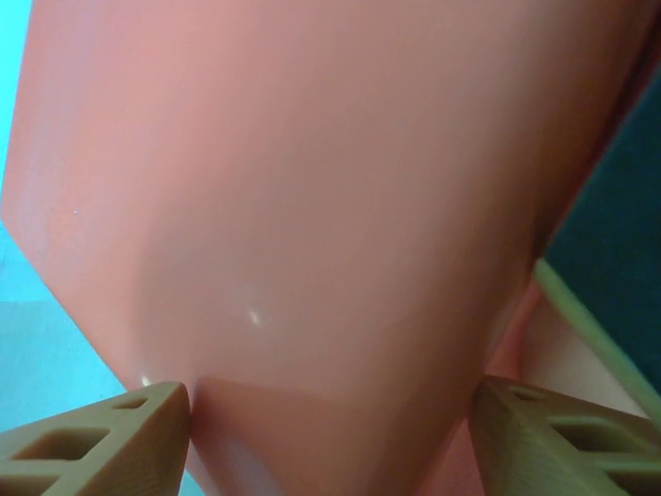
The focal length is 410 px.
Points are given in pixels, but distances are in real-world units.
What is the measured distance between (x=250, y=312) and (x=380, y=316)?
0.101 ft

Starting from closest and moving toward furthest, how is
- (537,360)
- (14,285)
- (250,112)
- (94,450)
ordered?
(94,450)
(250,112)
(537,360)
(14,285)

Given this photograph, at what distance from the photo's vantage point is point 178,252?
104 millimetres

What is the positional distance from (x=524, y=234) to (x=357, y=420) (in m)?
0.04

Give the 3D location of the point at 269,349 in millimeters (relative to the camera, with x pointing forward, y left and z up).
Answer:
(87, 13, -22)

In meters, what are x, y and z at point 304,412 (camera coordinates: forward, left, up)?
(0.082, 0.005, -0.033)

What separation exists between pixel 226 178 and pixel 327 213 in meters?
0.03

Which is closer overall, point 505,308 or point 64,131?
point 505,308

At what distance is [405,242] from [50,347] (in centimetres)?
32.9

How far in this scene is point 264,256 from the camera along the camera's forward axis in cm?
8.9

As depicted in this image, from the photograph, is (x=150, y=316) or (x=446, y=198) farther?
(x=150, y=316)

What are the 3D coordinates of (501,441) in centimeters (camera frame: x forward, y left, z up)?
(8.0, -3.3, -3.8)

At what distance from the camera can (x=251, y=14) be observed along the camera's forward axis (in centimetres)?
9.2

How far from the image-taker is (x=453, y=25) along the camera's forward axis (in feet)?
0.22

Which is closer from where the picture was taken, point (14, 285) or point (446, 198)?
point (446, 198)

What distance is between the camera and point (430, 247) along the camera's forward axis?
72 millimetres

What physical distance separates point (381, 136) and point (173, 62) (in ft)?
0.22

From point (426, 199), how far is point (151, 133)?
0.08 meters

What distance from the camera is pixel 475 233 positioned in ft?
0.23

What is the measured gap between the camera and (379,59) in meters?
0.07

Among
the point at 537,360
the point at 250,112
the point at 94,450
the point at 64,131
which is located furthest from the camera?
the point at 64,131

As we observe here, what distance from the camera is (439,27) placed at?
0.07 m

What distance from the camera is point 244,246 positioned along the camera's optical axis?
0.09 metres
